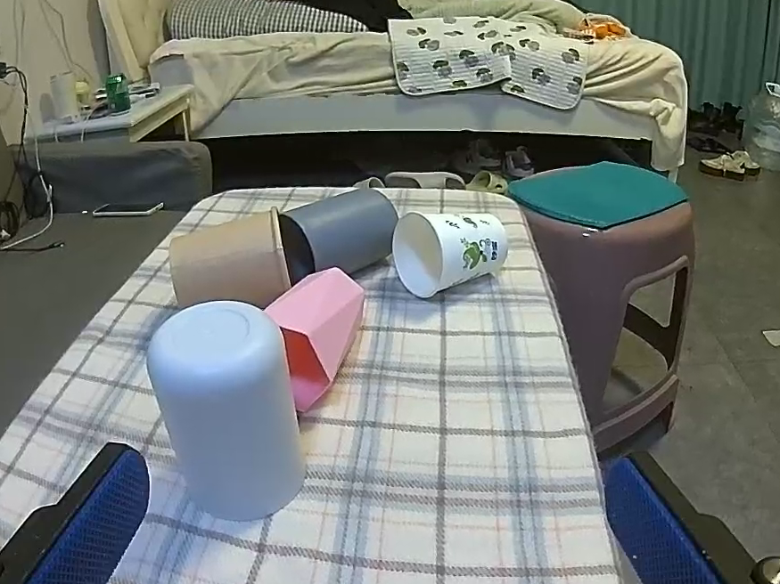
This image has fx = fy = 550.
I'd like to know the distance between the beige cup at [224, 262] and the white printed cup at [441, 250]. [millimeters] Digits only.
165
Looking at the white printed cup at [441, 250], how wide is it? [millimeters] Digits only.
60
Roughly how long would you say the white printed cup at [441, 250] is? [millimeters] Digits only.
99
